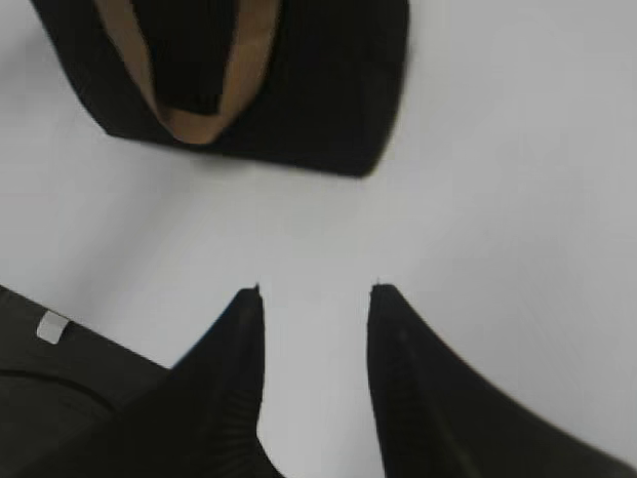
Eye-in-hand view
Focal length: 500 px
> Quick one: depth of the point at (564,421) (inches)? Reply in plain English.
11.8 in or so.
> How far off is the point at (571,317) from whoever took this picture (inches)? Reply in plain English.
Around 12.8 in.
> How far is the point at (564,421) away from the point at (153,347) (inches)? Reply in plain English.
Roughly 10.4 in in a straight line.
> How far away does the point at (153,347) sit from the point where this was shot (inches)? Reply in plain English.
Approximately 13.9 in.
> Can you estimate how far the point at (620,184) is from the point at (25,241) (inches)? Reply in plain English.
That's roughly 17.8 in.
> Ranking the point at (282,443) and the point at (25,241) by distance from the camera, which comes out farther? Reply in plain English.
My answer is the point at (25,241).
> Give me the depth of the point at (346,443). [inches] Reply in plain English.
The depth is 12.2 in.
